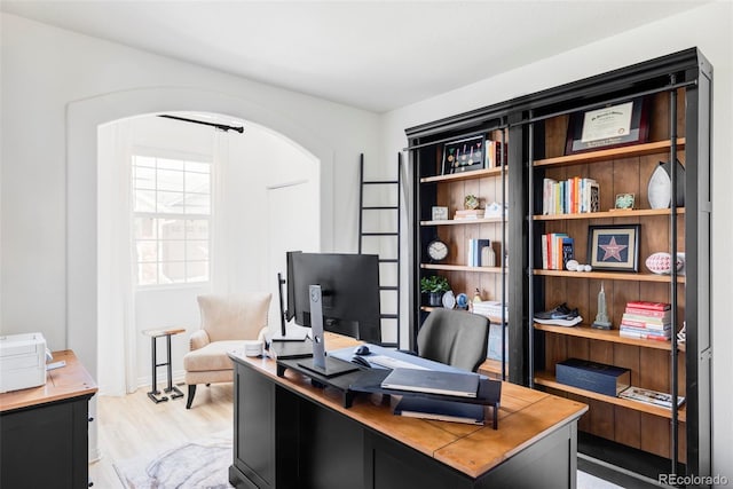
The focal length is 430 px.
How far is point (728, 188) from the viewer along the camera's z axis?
230 cm

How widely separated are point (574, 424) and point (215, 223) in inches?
150

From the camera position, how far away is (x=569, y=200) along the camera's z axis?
2.78m

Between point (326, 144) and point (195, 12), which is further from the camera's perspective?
point (326, 144)

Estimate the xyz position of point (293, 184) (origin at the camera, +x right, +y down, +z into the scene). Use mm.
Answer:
(-765, -627, 4551)

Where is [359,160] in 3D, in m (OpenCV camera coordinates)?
(-0.07, -0.81, 4.20)

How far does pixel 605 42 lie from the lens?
2762 mm

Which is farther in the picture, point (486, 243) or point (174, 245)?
point (174, 245)

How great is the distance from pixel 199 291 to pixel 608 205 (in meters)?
3.78

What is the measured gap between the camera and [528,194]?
2.90 m

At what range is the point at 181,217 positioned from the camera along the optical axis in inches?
174

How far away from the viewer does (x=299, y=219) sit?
4477mm

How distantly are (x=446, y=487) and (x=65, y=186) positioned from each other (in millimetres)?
2704

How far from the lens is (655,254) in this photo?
2453 millimetres

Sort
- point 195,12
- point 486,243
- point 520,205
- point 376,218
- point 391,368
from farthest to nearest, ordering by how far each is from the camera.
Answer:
1. point 376,218
2. point 486,243
3. point 520,205
4. point 195,12
5. point 391,368

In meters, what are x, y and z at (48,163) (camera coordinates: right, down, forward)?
(-1.90, -0.49, 2.59)

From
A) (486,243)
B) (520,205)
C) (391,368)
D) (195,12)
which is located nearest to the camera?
(391,368)

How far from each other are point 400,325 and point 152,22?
9.69ft

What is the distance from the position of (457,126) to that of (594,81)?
1.03 meters

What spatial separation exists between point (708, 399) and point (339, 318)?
205 centimetres

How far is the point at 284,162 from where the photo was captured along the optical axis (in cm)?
470

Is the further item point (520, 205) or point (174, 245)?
point (174, 245)

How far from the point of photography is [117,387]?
3877 millimetres
